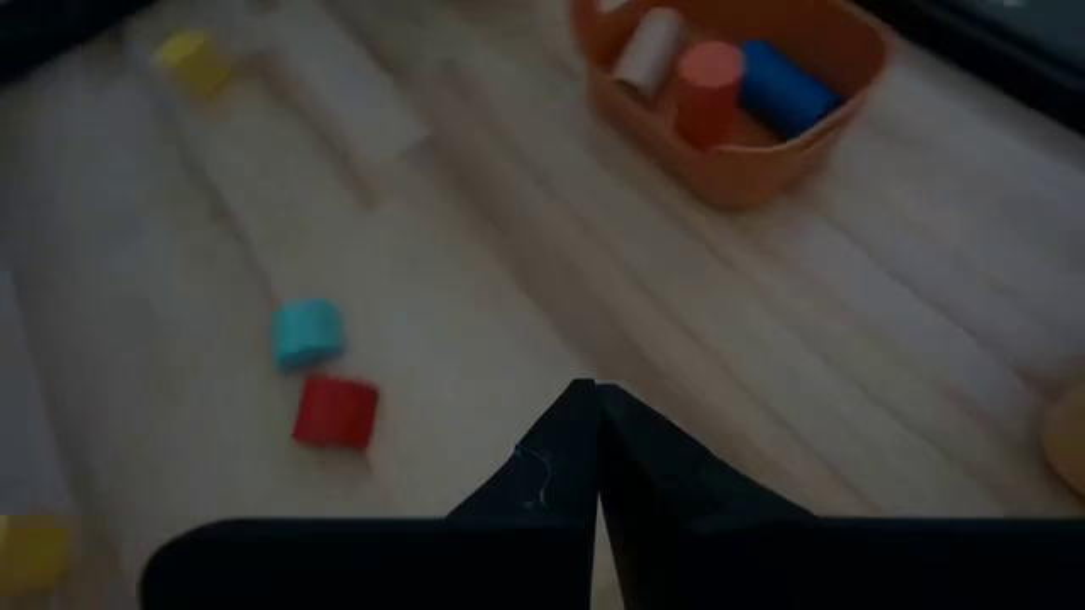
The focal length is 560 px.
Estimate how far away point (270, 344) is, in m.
0.307
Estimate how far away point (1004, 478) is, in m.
0.226
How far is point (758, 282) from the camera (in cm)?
27.8
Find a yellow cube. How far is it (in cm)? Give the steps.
Pixel: (190, 58)
Endpoints: (177, 79), (214, 45)
Size in pixels = √((214 - 177)² + (79 - 45)²) = 50 px
Real size ≈ 3.6 cm
Depth = focal length × real size / size in pixels = 560 × 3.6 / 50 = 40.3 cm
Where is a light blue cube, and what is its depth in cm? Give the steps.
Pixel: (311, 341)
Endpoints: (304, 301), (311, 363)
Size in pixels = √((311 - 304)² + (363 - 301)²) = 62 px
Real size ≈ 3.3 cm
Depth = focal length × real size / size in pixels = 560 × 3.3 / 62 = 29.8 cm
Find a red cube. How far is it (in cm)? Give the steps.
Pixel: (336, 412)
Endpoints: (300, 406), (373, 421)
Size in pixels = √((373 - 300)² + (421 - 406)²) = 75 px
Real size ≈ 3.5 cm
Depth = focal length × real size / size in pixels = 560 × 3.5 / 75 = 26.1 cm
